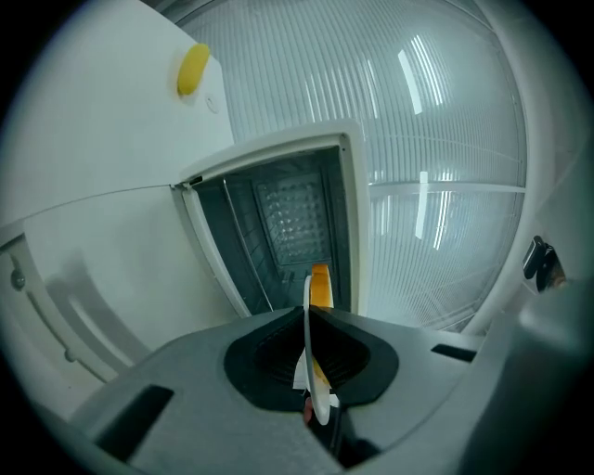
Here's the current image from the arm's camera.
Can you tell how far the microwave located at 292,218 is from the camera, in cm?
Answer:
roughly 41.4 cm
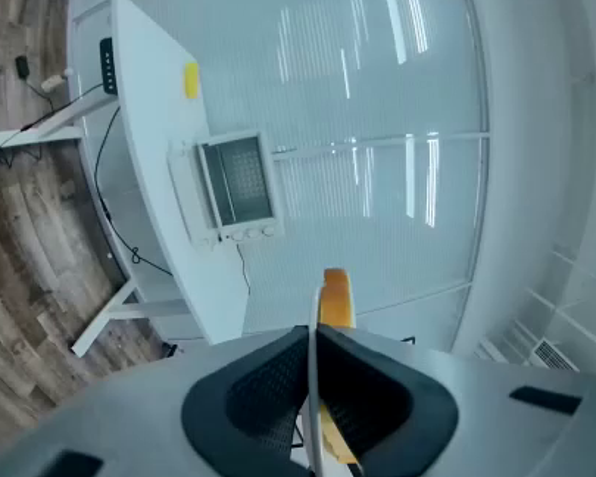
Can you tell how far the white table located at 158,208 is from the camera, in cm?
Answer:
roughly 51.4 cm
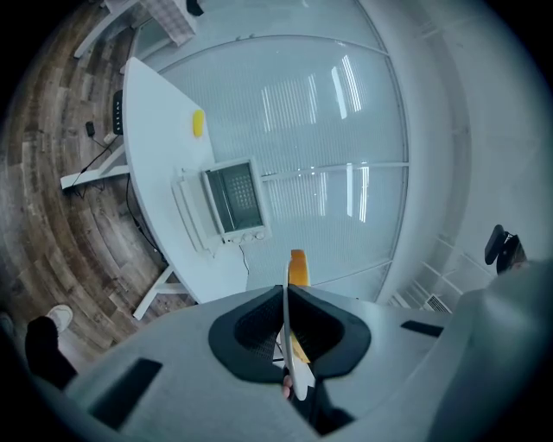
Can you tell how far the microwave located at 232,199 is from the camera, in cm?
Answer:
roughly 81.7 cm
